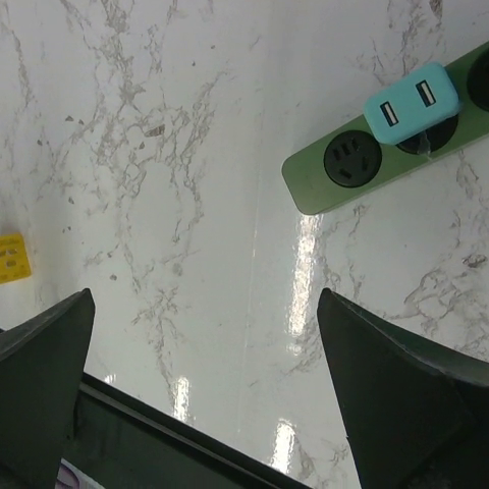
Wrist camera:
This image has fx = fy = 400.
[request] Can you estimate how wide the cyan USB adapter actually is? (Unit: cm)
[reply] 2.8 centimeters
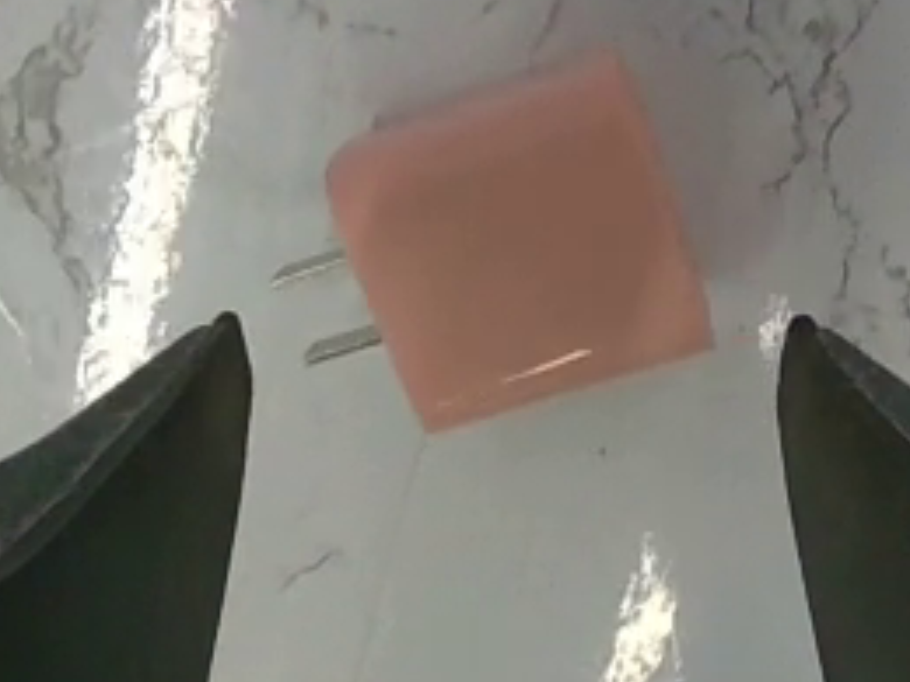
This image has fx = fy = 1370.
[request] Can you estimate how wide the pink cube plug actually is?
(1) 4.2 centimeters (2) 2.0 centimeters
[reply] 1
